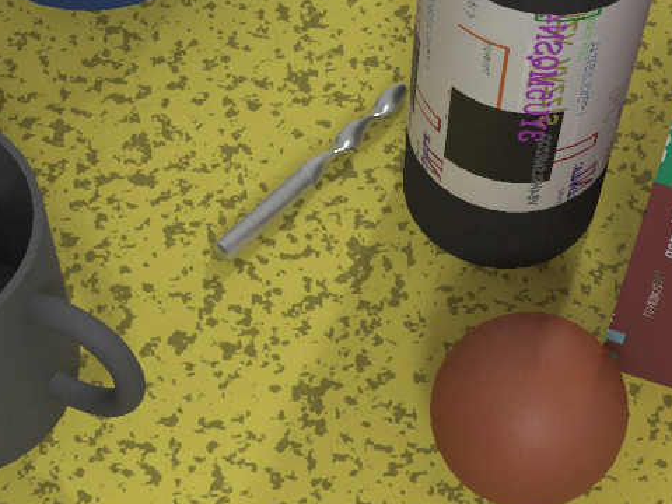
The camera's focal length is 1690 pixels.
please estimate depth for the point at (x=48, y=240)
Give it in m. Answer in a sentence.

I'd say 0.542 meters.

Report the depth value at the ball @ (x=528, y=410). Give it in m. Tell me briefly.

Close to 0.535 meters.

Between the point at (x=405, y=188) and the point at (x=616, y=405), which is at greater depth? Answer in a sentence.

The point at (x=405, y=188) lies farther out.

